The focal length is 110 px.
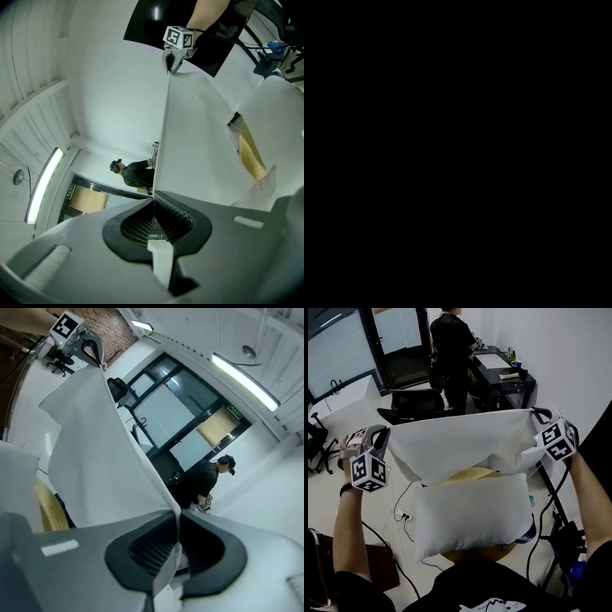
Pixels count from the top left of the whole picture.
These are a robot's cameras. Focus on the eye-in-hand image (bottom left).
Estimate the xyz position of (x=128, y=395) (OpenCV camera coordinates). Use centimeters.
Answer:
(-77.9, -194.8, 325.4)

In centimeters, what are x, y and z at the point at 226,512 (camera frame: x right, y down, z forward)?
(104.8, 78.8, 135.1)

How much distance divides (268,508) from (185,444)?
202.2cm

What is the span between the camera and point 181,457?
2.55 metres

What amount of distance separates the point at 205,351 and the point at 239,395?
49.52 inches

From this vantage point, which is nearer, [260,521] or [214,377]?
[260,521]

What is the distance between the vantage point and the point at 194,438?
2.41 meters

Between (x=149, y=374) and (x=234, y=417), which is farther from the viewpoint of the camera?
(x=149, y=374)

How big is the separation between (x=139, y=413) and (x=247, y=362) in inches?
110.42

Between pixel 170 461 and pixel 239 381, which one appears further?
pixel 170 461

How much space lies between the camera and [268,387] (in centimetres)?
97.0

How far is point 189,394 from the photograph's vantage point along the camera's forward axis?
2.51 meters

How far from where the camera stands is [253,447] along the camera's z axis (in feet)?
5.06

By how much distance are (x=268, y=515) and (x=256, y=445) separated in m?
1.44

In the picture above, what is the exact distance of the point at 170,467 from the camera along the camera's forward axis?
2705 millimetres

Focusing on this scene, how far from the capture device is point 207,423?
89.49 inches

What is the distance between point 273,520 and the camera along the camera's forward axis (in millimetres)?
557
